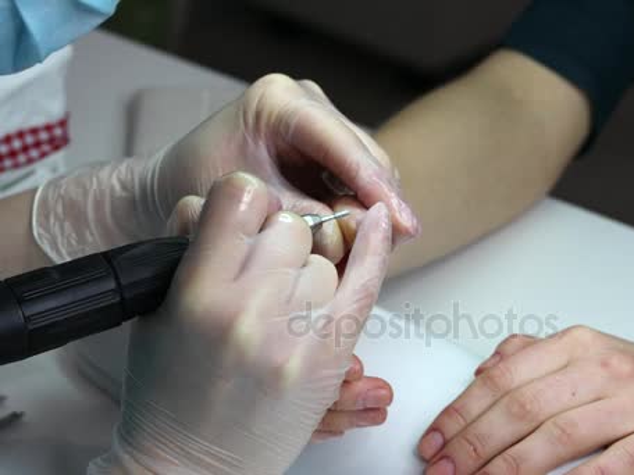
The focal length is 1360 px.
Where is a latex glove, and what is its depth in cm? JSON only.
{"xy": [214, 150], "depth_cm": 68.1}
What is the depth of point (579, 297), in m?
0.82
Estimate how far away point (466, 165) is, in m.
0.87
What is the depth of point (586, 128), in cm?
94.1
